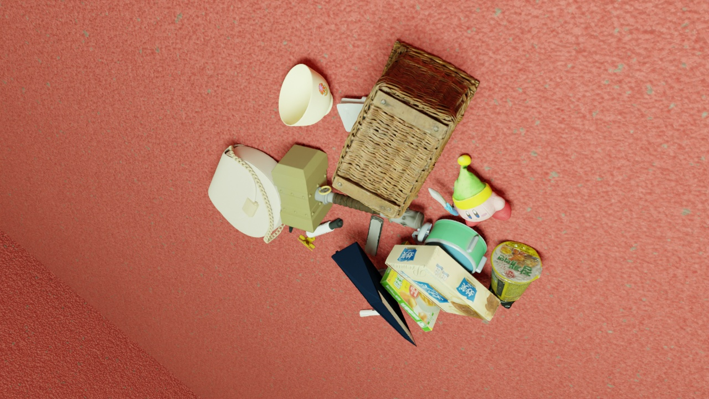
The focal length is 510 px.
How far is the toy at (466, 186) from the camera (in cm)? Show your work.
Opposite edges: (457, 160), (511, 215)
Real span: about 14.7 cm
Apparent span = sqrt((511 - 457)^2 + (215 - 160)^2) = 77 px
Distance = focal length * real span / apparent span = 510 * 14.7 / 77 = 97.4 cm
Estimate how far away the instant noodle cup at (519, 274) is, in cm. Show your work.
Opposite edges: (508, 240), (508, 307)
Real span: about 13.9 cm
Apparent span = 307 - 240 = 67 px
Distance = focal length * real span / apparent span = 510 * 13.9 / 67 = 105.8 cm
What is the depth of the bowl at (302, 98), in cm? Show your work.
Opposite edges: (303, 63), (303, 126)
Real span: about 12.2 cm
Apparent span = 126 - 63 = 63 px
Distance = focal length * real span / apparent span = 510 * 12.2 / 63 = 98.8 cm
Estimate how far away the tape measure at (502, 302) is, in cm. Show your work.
Opposite edges: (488, 289), (511, 305)
Real span: about 6.3 cm
Apparent span = sqrt((511 - 488)^2 + (305 - 289)^2) = 28 px
Distance = focal length * real span / apparent span = 510 * 6.3 / 28 = 114.8 cm
